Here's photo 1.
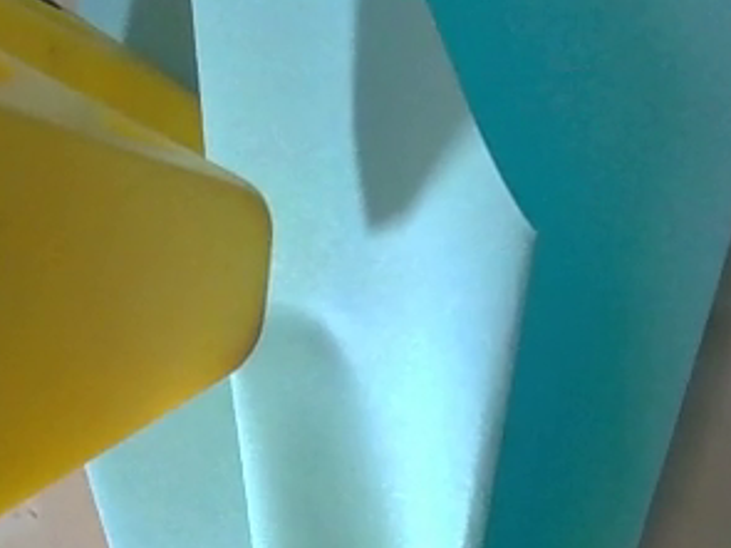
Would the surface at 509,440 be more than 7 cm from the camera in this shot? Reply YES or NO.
YES

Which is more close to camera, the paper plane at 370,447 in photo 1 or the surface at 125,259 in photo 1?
surface at 125,259 in photo 1

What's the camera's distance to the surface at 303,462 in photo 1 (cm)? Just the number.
11.0

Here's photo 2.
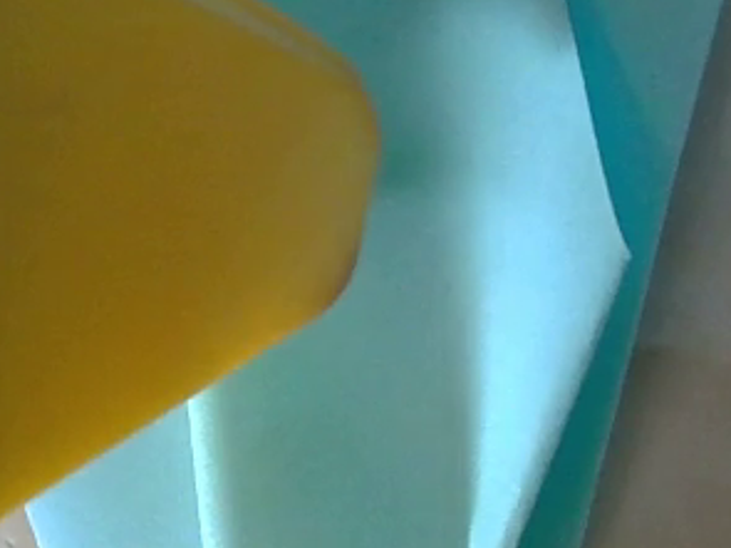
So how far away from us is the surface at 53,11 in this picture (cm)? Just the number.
4.4

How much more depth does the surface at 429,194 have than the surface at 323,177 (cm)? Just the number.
2.2

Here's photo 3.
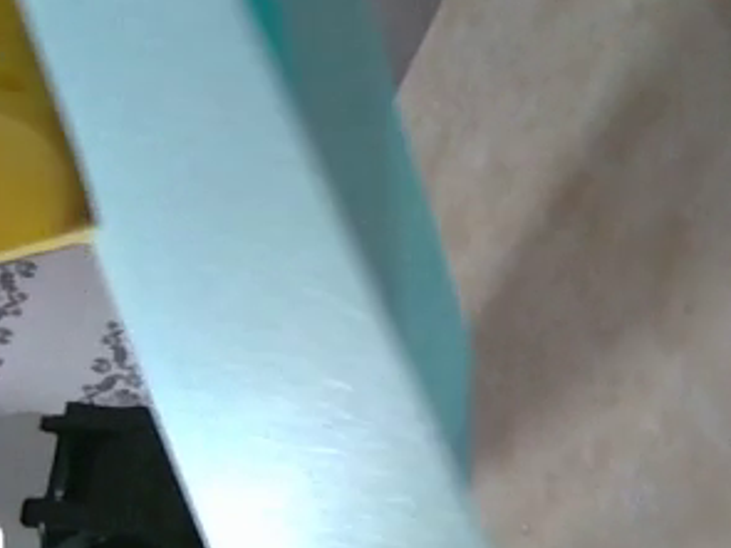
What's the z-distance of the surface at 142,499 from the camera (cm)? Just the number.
44.0

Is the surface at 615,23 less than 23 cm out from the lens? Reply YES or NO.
NO

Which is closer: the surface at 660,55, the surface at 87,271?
surface at 660,55

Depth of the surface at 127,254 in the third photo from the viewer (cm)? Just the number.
12.1

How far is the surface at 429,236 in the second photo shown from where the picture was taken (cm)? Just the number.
8.5

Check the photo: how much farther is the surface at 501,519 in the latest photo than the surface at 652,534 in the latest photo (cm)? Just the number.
8.1

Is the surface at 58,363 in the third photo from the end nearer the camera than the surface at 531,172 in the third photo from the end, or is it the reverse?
surface at 58,363 in the third photo from the end

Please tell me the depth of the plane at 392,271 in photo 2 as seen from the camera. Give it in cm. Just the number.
8.8

